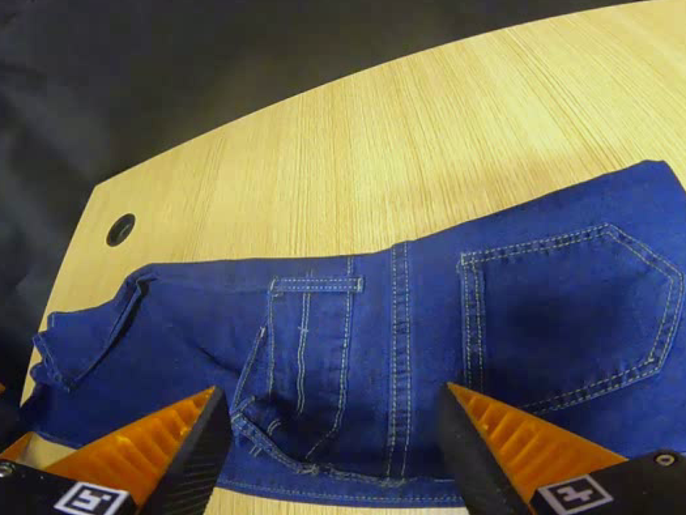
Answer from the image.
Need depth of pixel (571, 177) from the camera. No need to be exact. about 10 in
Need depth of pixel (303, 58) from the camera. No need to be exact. about 15 in
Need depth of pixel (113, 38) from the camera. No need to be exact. about 13 in
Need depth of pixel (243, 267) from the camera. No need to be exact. about 12 in
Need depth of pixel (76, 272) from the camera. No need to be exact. about 17 in
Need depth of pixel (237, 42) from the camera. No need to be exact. about 14 in
